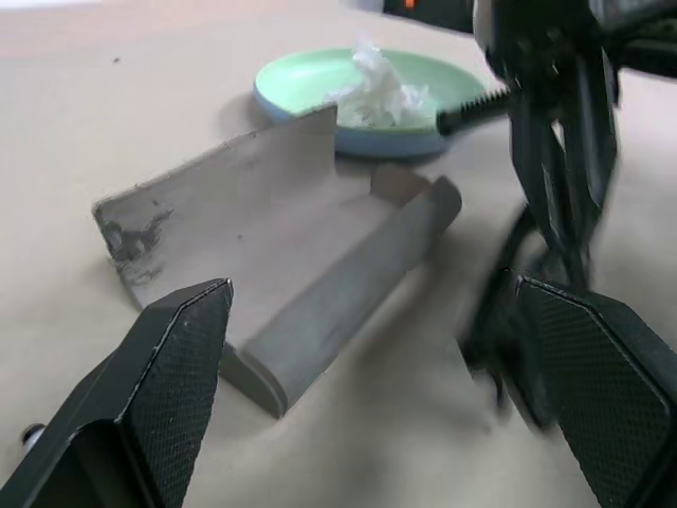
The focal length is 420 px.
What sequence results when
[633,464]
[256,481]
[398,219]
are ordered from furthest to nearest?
[398,219], [256,481], [633,464]

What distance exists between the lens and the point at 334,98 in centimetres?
32.2

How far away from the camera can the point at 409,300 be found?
20.6 centimetres

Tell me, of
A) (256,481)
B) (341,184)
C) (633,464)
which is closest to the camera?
(633,464)

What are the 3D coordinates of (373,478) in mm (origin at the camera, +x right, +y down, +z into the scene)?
(12, 74, 138)

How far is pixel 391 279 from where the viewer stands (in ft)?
0.598

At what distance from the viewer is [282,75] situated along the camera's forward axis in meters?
0.359

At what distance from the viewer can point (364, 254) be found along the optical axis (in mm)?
177

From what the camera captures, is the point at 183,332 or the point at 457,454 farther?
the point at 457,454

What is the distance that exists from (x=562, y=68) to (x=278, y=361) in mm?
140

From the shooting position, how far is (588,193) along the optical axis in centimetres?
12.3

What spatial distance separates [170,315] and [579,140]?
127 mm

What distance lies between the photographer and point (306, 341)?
149 millimetres

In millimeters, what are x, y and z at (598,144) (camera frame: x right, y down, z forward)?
(81, -35, 128)

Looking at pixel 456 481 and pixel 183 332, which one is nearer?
pixel 183 332

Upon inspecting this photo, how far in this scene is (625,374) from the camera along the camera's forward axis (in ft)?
0.209

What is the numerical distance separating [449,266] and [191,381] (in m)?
0.176

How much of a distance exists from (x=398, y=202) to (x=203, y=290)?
178 mm

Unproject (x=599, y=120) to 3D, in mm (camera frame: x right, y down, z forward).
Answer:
(82, -43, 128)

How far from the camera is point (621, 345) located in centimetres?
6.6

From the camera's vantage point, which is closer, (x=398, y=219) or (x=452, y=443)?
(x=452, y=443)

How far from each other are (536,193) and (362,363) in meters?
0.094

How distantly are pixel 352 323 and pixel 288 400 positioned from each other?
0.129ft
